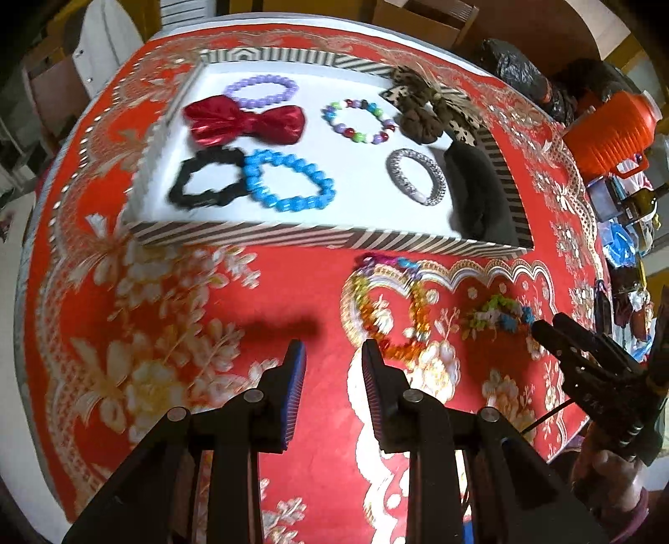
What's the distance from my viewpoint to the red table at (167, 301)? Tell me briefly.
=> It's 14.5 centimetres away.
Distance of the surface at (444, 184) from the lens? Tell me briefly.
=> Looks like 21.4 centimetres.
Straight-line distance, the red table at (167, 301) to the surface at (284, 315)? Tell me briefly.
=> Best guess: 8.1 centimetres.
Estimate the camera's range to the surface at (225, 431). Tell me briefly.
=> The camera is 6.1 centimetres from the surface at (225, 431).
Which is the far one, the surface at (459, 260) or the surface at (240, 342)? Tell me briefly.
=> The surface at (459, 260), it's more distant.
